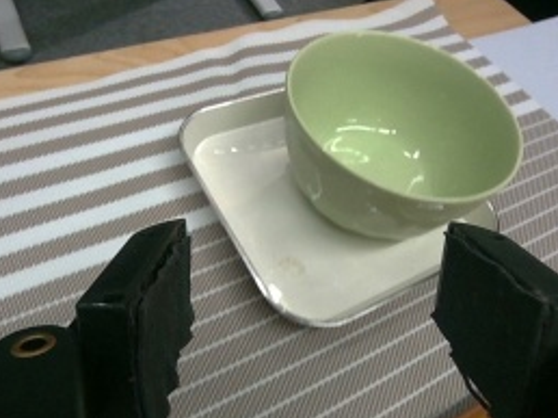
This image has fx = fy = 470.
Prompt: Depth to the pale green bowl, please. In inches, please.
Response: 11.2 inches

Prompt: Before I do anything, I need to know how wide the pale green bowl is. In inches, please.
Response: 4.6 inches

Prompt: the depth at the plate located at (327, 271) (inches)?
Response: 9.6 inches

